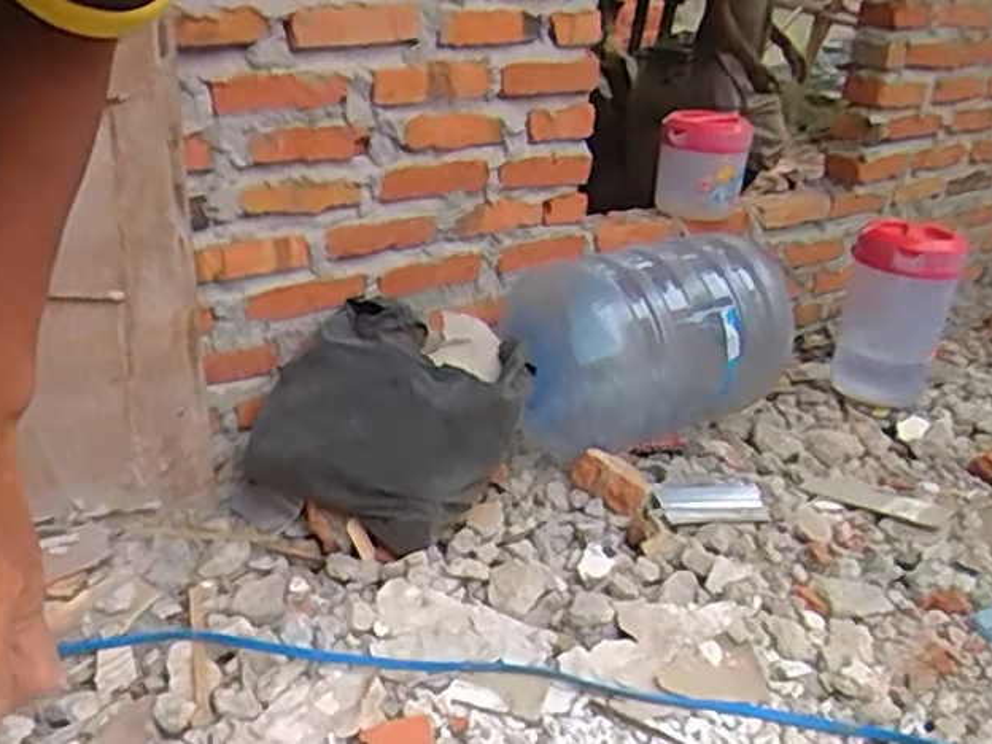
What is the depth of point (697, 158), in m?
1.397
